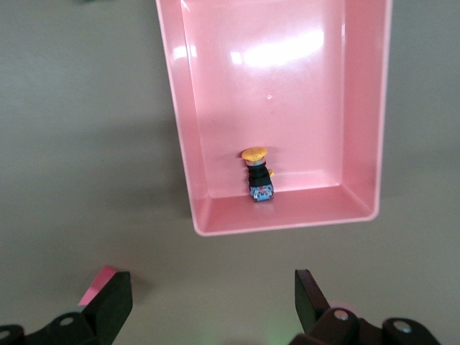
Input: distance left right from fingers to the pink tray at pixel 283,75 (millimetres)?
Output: 87 millimetres to the right
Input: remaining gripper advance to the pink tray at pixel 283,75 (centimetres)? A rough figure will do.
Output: about 25 centimetres
